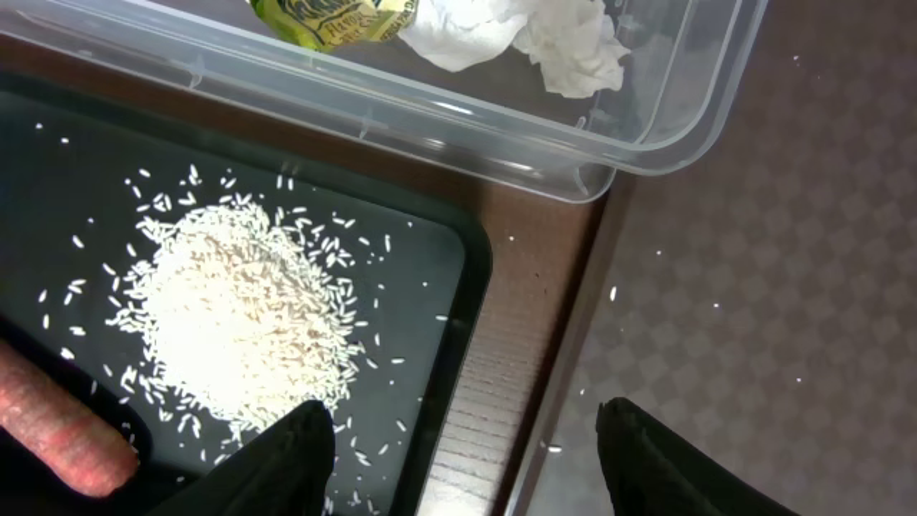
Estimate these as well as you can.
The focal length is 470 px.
From the fingertips, how far forward (along the gripper axis) is the black tray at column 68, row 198? Give it in inches. Tell me briefly. 5.7in or so.
Does the black tray lie on the left-hand or right-hand side of the gripper? Tell me briefly. Left, as far as I can tell.
